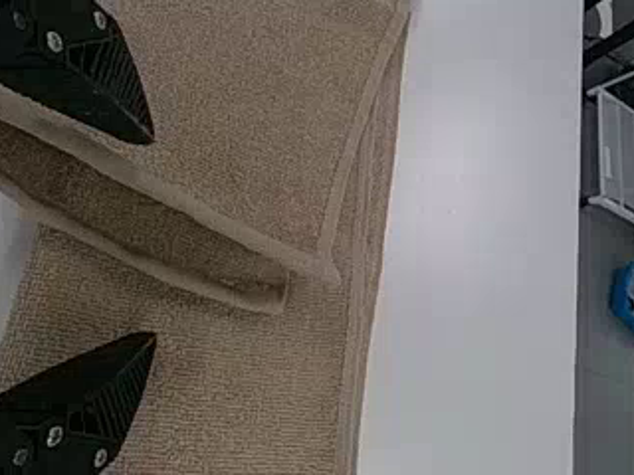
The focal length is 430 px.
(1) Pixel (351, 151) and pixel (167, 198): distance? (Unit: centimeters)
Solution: 11.4
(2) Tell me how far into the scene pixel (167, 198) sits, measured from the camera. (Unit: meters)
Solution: 0.197
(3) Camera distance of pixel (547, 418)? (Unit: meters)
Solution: 0.294
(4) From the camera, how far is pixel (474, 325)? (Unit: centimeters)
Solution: 28.7
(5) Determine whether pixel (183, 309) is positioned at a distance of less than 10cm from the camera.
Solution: nope
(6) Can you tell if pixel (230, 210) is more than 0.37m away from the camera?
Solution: nope
